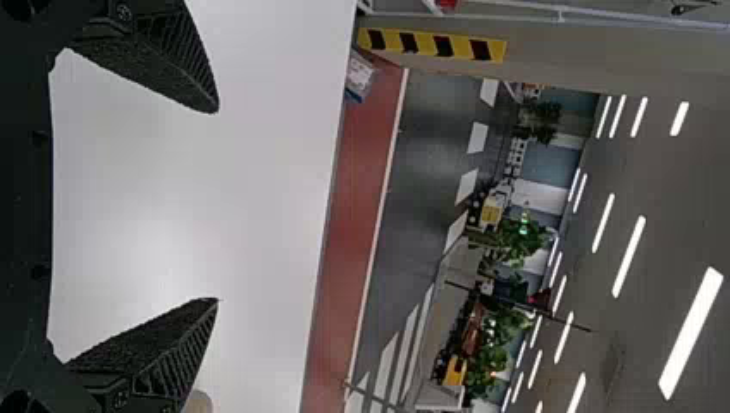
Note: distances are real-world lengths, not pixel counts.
Checking: how far is pixel [391, 389] from pixel [133, 212]? Round it. Answer: 602 cm.
Checking: how far is pixel [248, 18] from pixel [358, 76]? Round it. Answer: 174 cm.
Checking: how far is pixel [694, 123] from pixel [410, 57]? Round it. Answer: 434 cm.
Quick one: depth of pixel [133, 212]? Round it. Answer: 27 cm.
I'm trying to figure out how much farther back pixel [438, 253] is than pixel [694, 123]. Any idea? Round it. Answer: 187 cm.
Could you check which is nearer to the camera, pixel [391, 389] or pixel [248, 18]? Answer: Pixel [248, 18].
Give me the depth of pixel [358, 76]. Round it. Answer: 198 cm.
